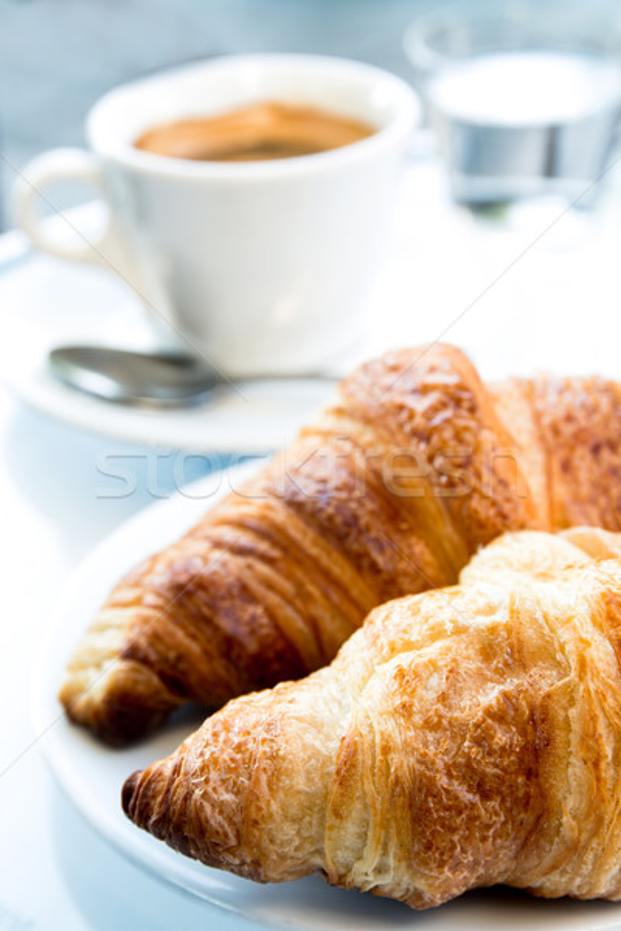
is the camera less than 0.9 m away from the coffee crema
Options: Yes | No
Yes
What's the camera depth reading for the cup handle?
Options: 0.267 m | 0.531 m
0.531 m
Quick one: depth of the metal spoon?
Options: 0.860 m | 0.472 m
0.472 m
